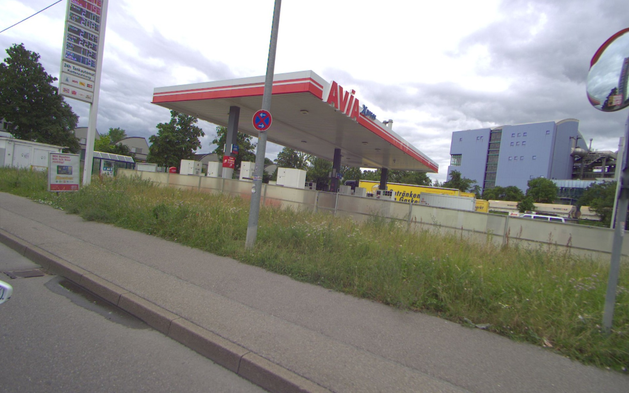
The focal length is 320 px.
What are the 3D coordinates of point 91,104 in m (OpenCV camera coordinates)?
(-10.18, -4.38, 14.67)

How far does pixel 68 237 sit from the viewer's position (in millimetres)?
6320

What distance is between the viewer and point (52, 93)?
39.6 metres

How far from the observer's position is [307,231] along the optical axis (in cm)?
638

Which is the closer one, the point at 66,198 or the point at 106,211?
the point at 106,211

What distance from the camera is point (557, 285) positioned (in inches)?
181

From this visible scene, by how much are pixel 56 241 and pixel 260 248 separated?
376cm

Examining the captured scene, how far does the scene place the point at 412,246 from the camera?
6418 mm

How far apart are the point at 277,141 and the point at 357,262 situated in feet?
72.1

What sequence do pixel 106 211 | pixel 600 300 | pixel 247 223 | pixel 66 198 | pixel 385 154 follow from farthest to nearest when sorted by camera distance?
1. pixel 385 154
2. pixel 66 198
3. pixel 106 211
4. pixel 247 223
5. pixel 600 300

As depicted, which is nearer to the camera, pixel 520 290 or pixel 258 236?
pixel 520 290

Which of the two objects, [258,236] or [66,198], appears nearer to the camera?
[258,236]

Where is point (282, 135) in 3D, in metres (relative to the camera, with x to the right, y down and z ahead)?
(-2.34, -4.72, 22.71)

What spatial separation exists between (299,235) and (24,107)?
157 ft

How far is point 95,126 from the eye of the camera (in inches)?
580

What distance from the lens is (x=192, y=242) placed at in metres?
6.65

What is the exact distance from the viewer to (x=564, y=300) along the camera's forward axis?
3927 mm

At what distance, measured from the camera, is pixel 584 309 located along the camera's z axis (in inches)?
152

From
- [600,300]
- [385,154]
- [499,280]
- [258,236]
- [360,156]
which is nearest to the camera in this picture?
[600,300]

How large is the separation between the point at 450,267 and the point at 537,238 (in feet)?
15.1

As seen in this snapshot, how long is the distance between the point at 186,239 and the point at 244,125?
50.3 ft

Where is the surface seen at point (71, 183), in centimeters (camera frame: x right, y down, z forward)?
(-852, -72, 1129)

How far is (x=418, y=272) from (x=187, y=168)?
49.0ft
